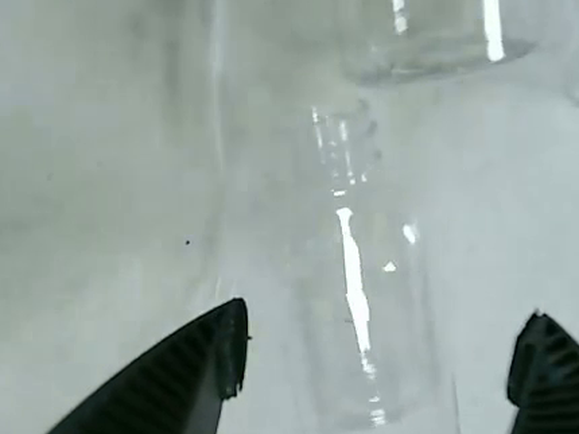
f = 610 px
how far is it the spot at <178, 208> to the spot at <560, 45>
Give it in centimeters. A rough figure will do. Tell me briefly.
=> It's about 11 cm.
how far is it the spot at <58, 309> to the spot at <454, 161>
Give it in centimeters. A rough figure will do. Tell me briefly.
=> It's about 11 cm.
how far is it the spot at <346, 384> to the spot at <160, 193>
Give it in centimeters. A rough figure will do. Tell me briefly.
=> It's about 8 cm.
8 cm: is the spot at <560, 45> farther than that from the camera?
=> yes
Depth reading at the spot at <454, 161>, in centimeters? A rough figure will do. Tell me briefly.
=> Depth: 16 cm.
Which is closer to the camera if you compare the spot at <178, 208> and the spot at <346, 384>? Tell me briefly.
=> The spot at <178, 208> is closer.
